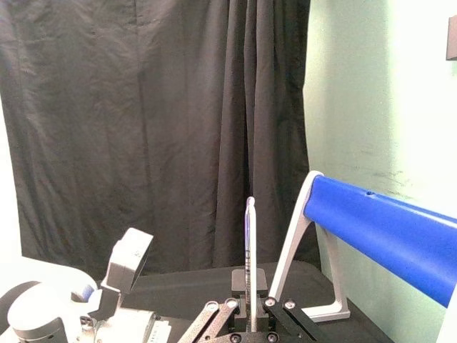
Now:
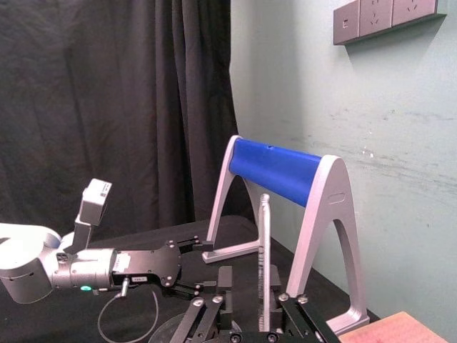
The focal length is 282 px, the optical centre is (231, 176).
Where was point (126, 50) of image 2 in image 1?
[195, 72]
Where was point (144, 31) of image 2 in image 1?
[215, 53]
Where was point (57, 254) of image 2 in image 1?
[81, 317]
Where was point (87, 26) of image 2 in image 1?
[161, 50]
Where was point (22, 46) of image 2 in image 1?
[103, 71]
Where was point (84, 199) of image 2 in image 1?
[113, 261]
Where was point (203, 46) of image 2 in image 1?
[276, 67]
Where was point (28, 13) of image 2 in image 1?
[111, 41]
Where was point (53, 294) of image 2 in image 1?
hidden
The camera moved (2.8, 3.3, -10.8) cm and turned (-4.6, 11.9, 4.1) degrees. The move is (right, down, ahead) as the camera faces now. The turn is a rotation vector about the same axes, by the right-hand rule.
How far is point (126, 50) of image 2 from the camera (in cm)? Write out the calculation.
Match in image 1: (195, 72)
Lens distortion: small
With the camera's turn undone = (195, 72) rotated by (4.6, -11.9, -4.1) degrees = (121, 44)
Disparity in y = 44 - 50 = -6 px, too small to triangulate
Depth by eye ≈ 112.0 cm
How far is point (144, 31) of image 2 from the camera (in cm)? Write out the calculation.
Match in image 1: (215, 53)
Lens distortion: small
With the camera's turn undone = (215, 53) rotated by (4.6, -11.9, -4.1) degrees = (142, 23)
Disparity in y = 23 - 31 = -8 px, too small to triangulate
Depth by eye ≈ 107.5 cm
